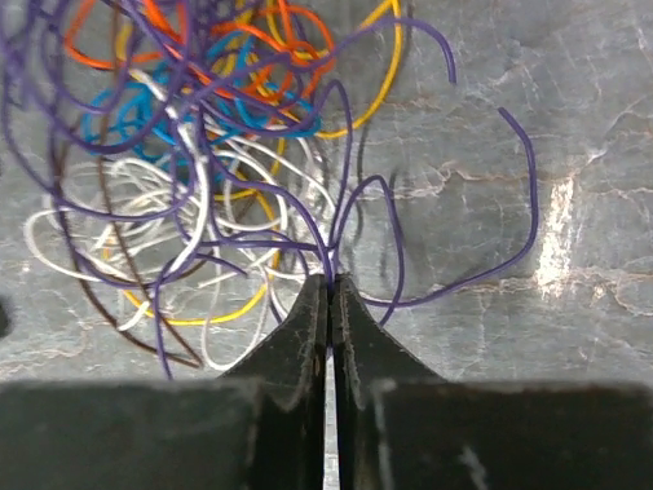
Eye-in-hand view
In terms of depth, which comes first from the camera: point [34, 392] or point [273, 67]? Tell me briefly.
It looks like point [34, 392] is nearer.
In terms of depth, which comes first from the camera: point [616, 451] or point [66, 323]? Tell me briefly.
It looks like point [616, 451] is nearer.
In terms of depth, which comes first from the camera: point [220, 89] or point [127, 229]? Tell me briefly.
It looks like point [220, 89] is nearer.
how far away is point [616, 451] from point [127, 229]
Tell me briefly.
Straight line: 22.0 cm.
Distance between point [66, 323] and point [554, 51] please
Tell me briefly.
The distance is about 24.1 cm.
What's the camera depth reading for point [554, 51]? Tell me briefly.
I'd estimate 15.7 cm.
